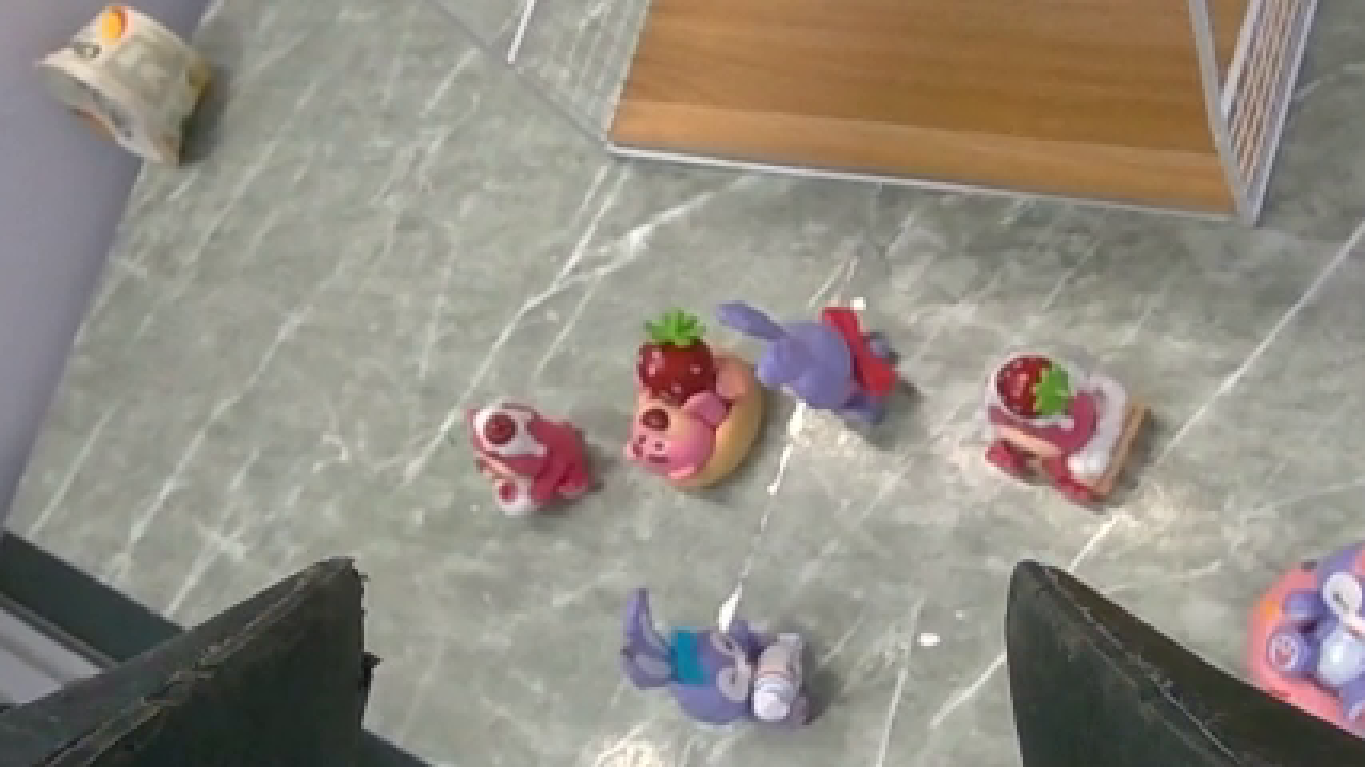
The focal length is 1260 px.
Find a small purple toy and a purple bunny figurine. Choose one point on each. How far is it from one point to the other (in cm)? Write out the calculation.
Small purple toy: at (736, 672), depth ≈ 47.0 cm
Purple bunny figurine: at (835, 365), depth ≈ 47.7 cm
Difference in the image plane ≈ 12.1 cm
Depth difference = 47.7 − 47.0 = 0.7 cm
Total distance = √(difference in the image plane² + depth difference²) = √(12.1² + 0.7²) = 12.1 cm
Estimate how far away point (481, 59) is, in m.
0.67
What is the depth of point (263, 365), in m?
0.69
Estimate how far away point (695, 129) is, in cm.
57.5
